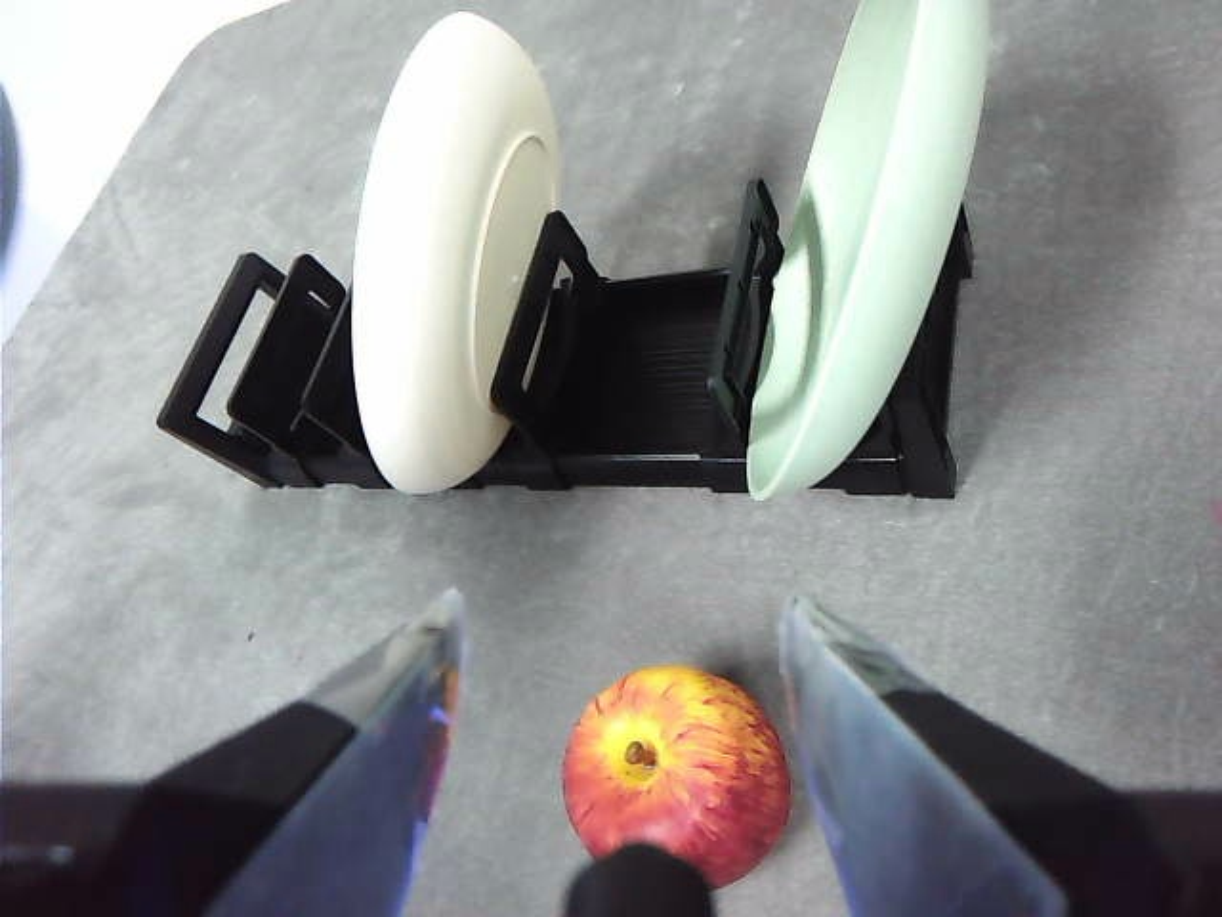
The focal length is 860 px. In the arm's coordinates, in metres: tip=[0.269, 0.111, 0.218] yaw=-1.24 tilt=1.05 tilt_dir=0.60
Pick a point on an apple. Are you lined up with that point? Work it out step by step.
Apple: pixel (676, 768)
Where the gripper would land, going straight down: (874, 865)
Gap right in the picture ≈ -0.045 m
Gap up in the picture ≈ 0.019 m
Picture right, in the arm's axes = (cos(yaw), sin(yaw)) = (cos(-1.24), sin(-1.24)) = (0.325, -0.946)
Picture up, in the arm's axes = (-sin(yaw), cos(yaw)) = (0.946, 0.325)
Move = gap right × picture right + gap up × picture up = -0.045 × (0.325, -0.946) + 0.019 × (0.946, 0.325) = (0.003, 0.049) m
Goal = tip + move = (0.269, 0.111) + (0.003, 0.049) = (0.272, 0.160) m
Distance to move = √(0.003² + 0.049²) = 0.049 m
Lined up (within 0.02 m)? 0.049 ≥ 0.02, so no
